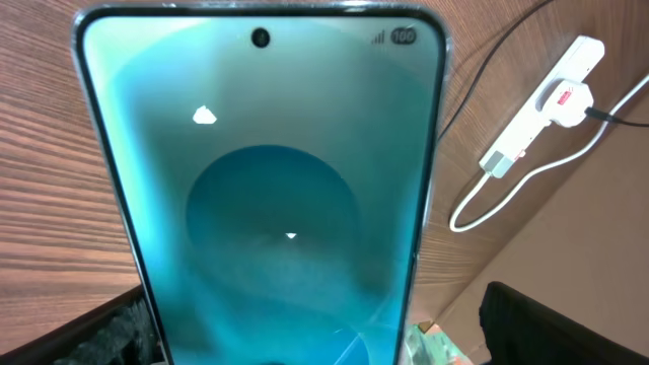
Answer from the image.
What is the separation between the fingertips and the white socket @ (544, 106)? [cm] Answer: 44.8 centimeters
